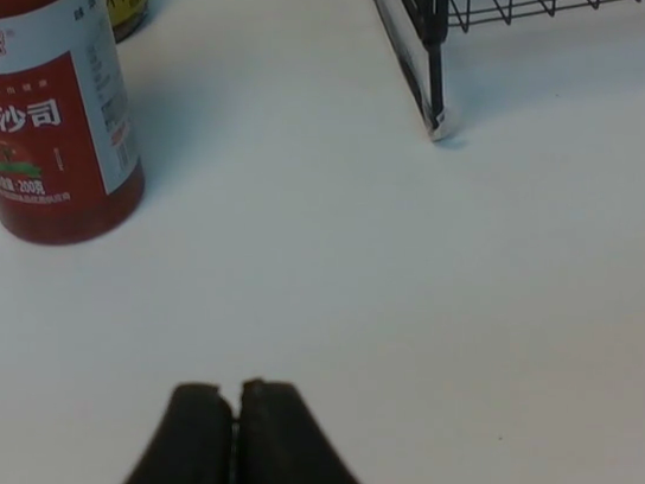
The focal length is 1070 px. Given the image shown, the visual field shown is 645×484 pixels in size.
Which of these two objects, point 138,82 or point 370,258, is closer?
point 370,258

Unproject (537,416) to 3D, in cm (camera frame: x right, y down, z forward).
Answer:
(5.9, 4.8, 30.7)

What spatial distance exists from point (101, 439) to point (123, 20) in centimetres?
20.8

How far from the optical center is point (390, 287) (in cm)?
34.3

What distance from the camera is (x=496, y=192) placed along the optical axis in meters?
0.372

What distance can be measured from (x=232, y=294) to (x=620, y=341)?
117 mm

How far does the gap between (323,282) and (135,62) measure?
0.496ft

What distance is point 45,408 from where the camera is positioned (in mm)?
316

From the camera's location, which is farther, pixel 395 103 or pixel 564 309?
pixel 395 103

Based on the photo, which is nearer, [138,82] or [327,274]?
[327,274]

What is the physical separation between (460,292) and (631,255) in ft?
0.179

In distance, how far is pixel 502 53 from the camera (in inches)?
16.82

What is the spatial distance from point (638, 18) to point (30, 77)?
0.828 ft

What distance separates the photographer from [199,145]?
1.312ft

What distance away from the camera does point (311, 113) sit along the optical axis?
410 mm

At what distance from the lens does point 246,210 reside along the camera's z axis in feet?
1.224

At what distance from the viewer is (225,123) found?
0.408 meters

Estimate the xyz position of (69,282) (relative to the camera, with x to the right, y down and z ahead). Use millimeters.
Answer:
(-84, 14, 352)

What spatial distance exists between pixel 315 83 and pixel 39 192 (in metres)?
0.129

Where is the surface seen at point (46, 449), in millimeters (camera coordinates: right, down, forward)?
(-79, 60, 306)

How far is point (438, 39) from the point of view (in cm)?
36.7
